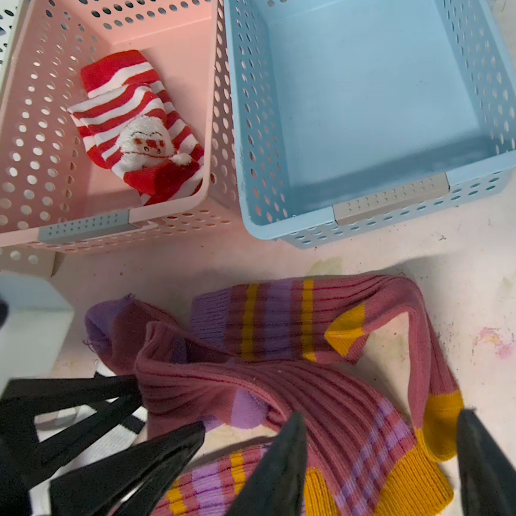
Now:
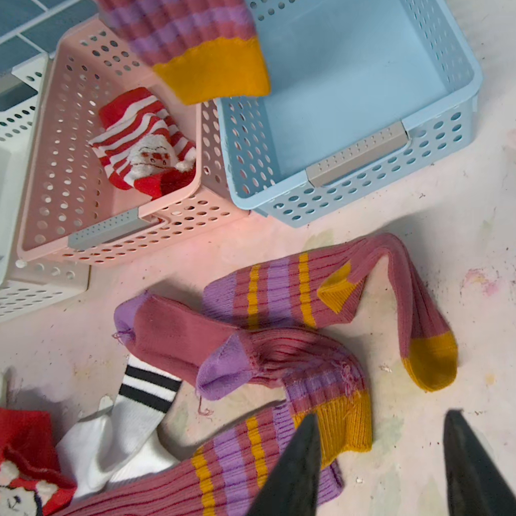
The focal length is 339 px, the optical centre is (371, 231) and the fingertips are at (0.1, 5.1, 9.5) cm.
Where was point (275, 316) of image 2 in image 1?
[272, 345]
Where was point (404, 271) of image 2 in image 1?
[424, 328]
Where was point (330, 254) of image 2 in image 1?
[338, 285]
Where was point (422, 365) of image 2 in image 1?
[430, 426]
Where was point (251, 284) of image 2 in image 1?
[247, 304]
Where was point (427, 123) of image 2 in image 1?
[471, 181]
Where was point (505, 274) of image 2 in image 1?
out of view
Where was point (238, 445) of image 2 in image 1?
[219, 482]
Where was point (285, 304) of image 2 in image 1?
[284, 332]
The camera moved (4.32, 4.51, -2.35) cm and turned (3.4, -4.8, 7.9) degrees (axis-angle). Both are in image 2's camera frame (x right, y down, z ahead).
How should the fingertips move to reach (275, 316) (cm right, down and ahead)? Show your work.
Match in image 1: (272, 345)
Lens distortion: small
With the camera's turn undone = (272, 345) rotated by (-3.4, 4.8, -7.9) degrees = (318, 376)
Shift in y = 376 − 316 = 60 px
Pixels from centre = 376 − 231 = 145 px
Depth = (focal length × move down − pixels from centre × move ahead) / shift = (339 × 4.51 − 145 × (-2.35)) / 60 = (1528.89 − (-340.75)) / 60 = 1869.64 / 60 = 31.2 cm
Right of the camera ≈ -8.8 cm
Down from the camera ≈ 7.4 cm
Offset = (right, down, depth) − fingertips = (-8.8, 7.4, 31.2) − (0.1, 5.1, 9.5) = (-8.9, 2.3, 21.7) cm
Would the fingertips close on that exact spot? no
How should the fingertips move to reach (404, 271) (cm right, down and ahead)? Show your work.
Match in image 1: (424, 328)
Lens distortion: small
With the camera's turn undone = (424, 328) rotated by (-3.4, 4.8, -7.9) degrees = (470, 342)
Shift in y = 342 − 271 = 71 px
Pixels from centre = 342 − 231 = 111 px
Depth = (focal length × move down − pixels from centre × move ahead) / shift = (339 × 4.51 − 111 × (-2.35)) / 71 = (1528.89 − (-260.85)) / 71 = 1789.74 / 71 = 25.2 cm
Right of the camera ≈ 2.4 cm
Down from the camera ≈ 2.8 cm
Offset = (right, down, depth) − fingertips = (2.4, 2.8, 25.2) − (0.1, 5.1, 9.5) = (2.3, -2.3, 15.7) cm
Would the fingertips close on that exact spot? no
